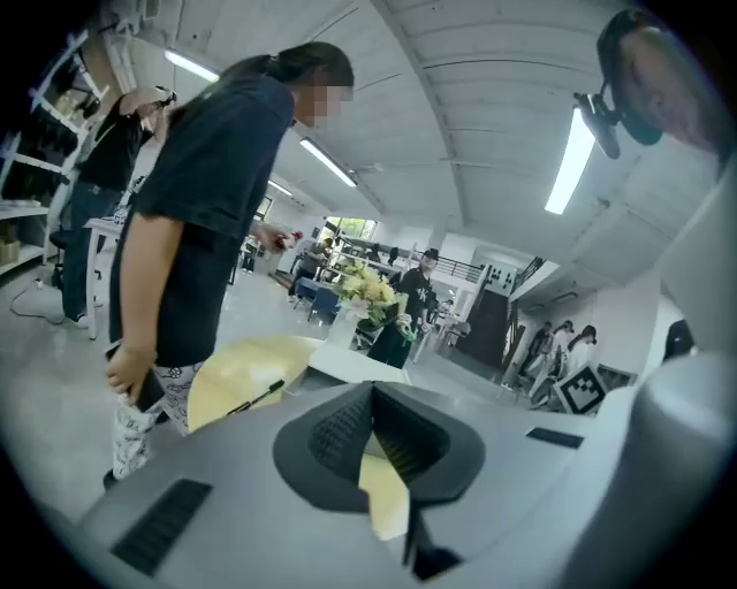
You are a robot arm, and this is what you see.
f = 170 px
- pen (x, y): (x=275, y=385)
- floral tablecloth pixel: no floral tablecloth in view
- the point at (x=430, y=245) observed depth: 328 centimeters
